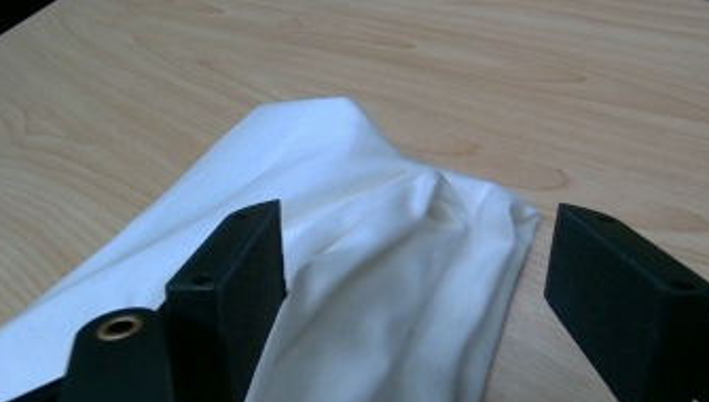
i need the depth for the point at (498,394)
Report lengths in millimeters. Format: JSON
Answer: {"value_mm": 143}
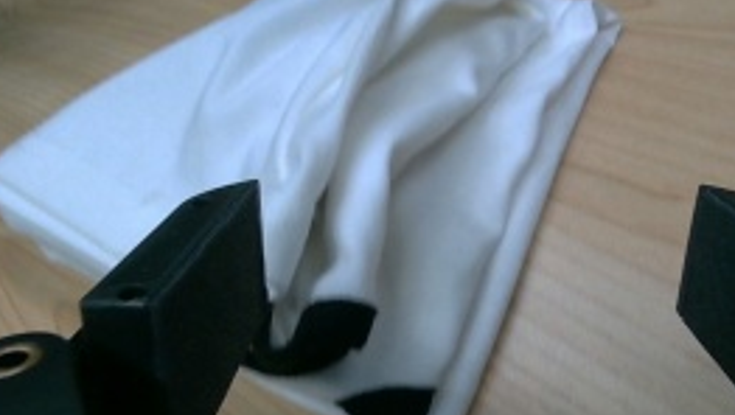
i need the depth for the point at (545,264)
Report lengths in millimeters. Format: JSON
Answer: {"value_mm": 168}
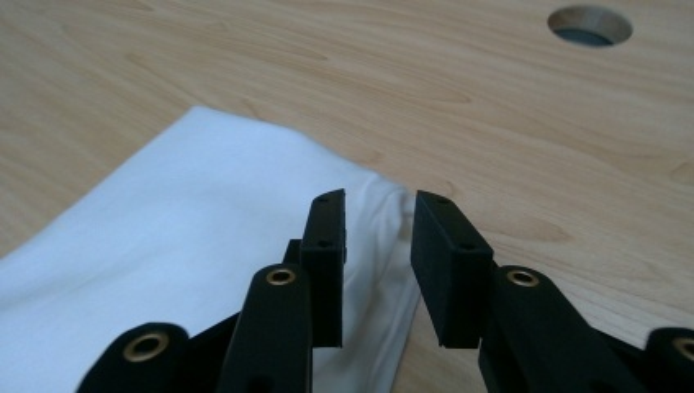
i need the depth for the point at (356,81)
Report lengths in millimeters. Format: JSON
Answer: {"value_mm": 223}
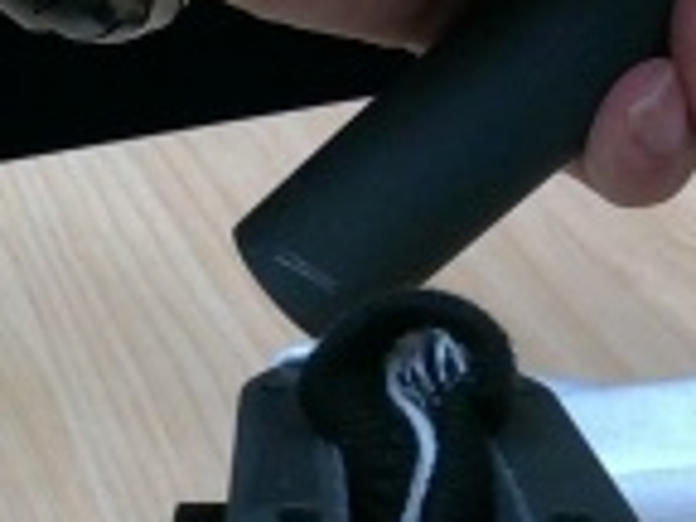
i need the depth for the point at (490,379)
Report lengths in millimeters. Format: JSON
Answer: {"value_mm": 94}
